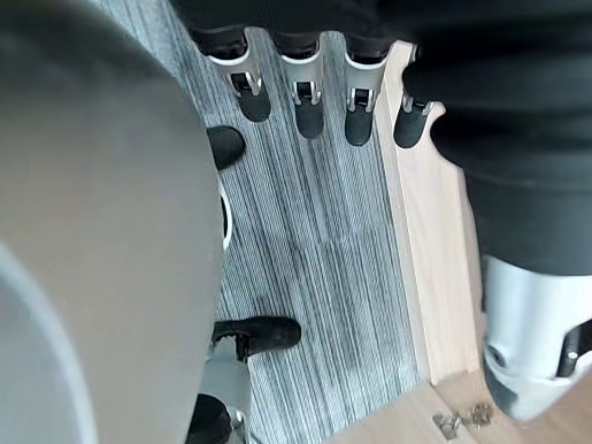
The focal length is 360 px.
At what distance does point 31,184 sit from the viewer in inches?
3.16

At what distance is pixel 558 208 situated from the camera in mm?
44

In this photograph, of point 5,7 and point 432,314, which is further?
point 432,314

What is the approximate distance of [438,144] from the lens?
0.058m

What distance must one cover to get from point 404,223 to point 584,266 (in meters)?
0.584

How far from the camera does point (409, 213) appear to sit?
59.3 cm

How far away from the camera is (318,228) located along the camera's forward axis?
0.642 meters

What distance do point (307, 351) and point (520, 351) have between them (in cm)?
66.6

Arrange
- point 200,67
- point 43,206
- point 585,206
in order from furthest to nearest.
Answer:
1. point 200,67
2. point 43,206
3. point 585,206

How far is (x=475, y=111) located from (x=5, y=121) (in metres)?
0.088

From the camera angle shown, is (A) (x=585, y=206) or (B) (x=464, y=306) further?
(B) (x=464, y=306)

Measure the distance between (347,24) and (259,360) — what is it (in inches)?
26.68

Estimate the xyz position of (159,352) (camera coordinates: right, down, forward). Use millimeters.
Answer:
(-38, 37, 105)

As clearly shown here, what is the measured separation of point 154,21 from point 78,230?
0.574 metres

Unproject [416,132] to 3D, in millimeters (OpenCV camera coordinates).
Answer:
(52, -38, 151)

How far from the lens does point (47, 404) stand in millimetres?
89

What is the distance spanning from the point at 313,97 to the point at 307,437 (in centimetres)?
73.9

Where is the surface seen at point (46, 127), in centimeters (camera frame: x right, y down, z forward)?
(-5.4, -2.1, 8.6)

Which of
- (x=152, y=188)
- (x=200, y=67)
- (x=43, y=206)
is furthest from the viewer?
(x=200, y=67)

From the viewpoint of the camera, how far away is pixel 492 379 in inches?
2.66

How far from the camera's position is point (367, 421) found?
26.55 inches

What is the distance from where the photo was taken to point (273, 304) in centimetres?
65.8
